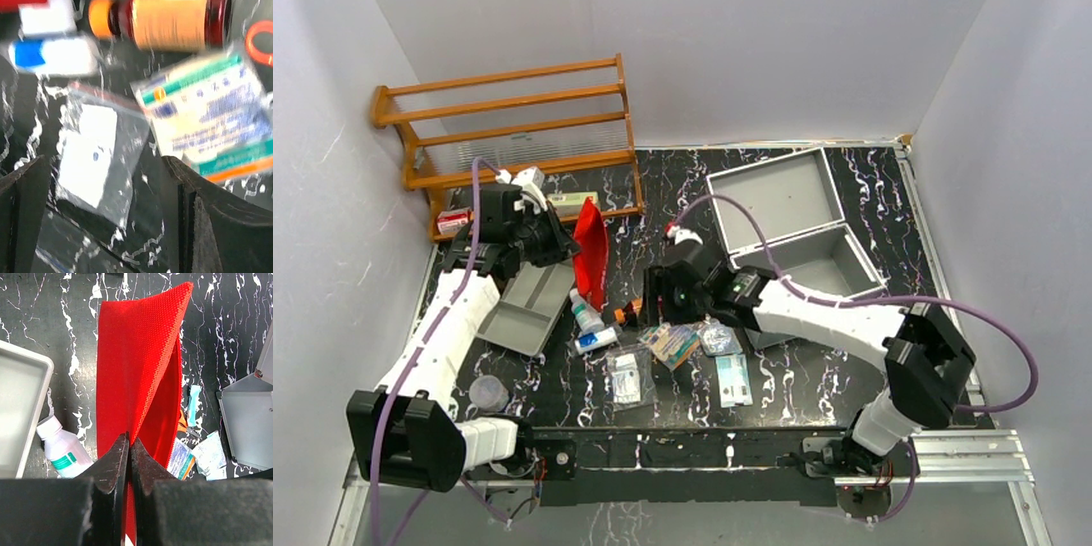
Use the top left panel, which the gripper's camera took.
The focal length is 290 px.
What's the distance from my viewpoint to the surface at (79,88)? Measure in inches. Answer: 10.9
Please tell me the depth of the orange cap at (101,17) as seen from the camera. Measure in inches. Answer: 8.4
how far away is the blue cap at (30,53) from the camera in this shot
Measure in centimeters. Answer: 25.2
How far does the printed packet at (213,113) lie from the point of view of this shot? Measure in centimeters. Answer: 22.1
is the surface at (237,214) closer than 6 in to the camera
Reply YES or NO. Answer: YES.
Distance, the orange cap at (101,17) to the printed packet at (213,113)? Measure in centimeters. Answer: 10.9
